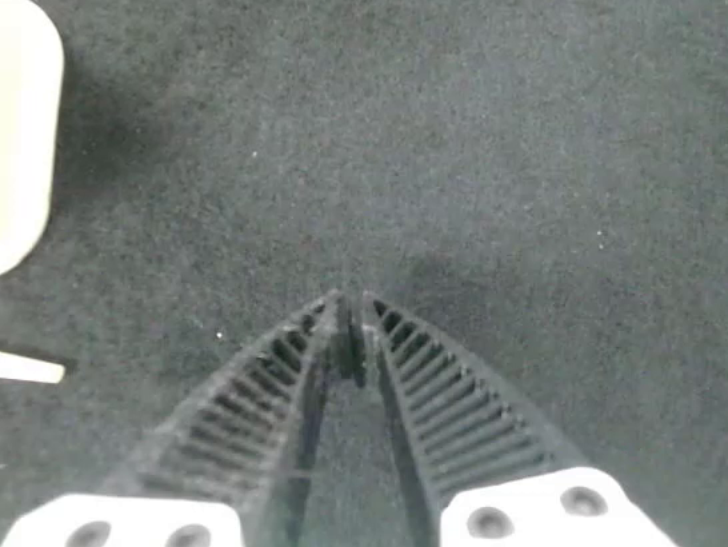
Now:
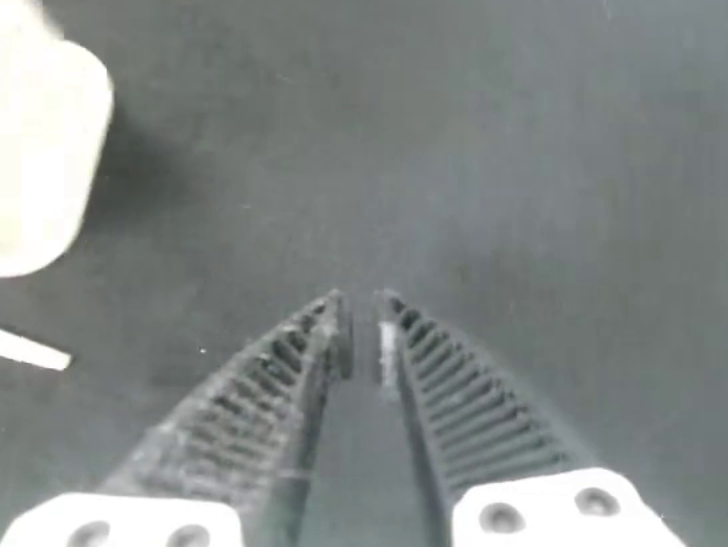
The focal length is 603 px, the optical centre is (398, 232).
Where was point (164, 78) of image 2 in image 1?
[115, 20]
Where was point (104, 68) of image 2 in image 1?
[50, 21]
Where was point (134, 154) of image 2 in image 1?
[95, 118]
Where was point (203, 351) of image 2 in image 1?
[215, 338]
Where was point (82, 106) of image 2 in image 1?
[26, 72]
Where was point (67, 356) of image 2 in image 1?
[61, 367]
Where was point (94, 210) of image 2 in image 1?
[61, 192]
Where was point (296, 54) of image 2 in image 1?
out of view
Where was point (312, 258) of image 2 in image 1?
[327, 206]
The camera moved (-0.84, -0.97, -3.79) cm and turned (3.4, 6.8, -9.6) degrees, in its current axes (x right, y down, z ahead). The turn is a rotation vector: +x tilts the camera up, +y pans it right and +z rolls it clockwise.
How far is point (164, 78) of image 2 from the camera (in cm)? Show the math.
Match in image 1: (115, 20)
Lens distortion: small
With the camera's turn undone = (115, 20) rotated by (-3.4, -6.8, 9.6) degrees = (69, -4)
Parallax in x = 69 - 164 = -95 px
Pixels from centre = 69 - 398 = -329 px
Depth = (focal length * move right - pixels from centre * move ahead) / parallax = (603 * (-0.84) - (-329) * (-3.79)) / (-95) = (-506.52 - 1246.91) / (-95) = -1753.43 / (-95) = 18.5 cm
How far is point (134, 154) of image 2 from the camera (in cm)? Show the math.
Match in image 1: (95, 118)
Lens distortion: small
With the camera's turn undone = (95, 118) rotated by (-3.4, -6.8, 9.6) degrees = (26, 90)
Parallax in x = 26 - 134 = -108 px
Pixels from centre = 26 - 398 = -372 px
Depth = (focal length * move right - pixels from centre * move ahead) / parallax = (603 * (-0.84) - (-372) * (-3.79)) / (-108) = (-506.52 - 1409.88) / (-108) = -1916.4 / (-108) = 17.7 cm
